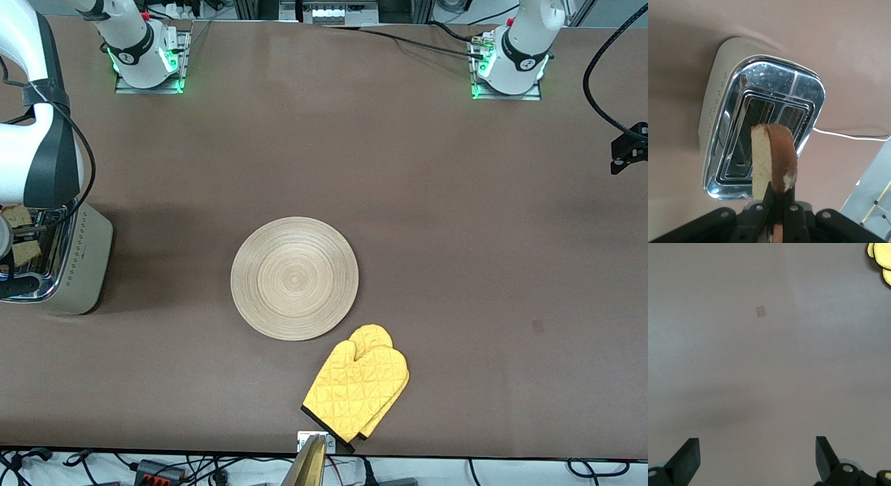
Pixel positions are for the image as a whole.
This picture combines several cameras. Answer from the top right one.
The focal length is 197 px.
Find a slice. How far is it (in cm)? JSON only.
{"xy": [771, 159], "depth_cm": 14.3}
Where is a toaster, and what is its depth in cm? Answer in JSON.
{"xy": [761, 108], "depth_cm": 27.8}
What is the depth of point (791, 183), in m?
0.141
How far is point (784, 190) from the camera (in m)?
0.138
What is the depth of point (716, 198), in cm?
31.9
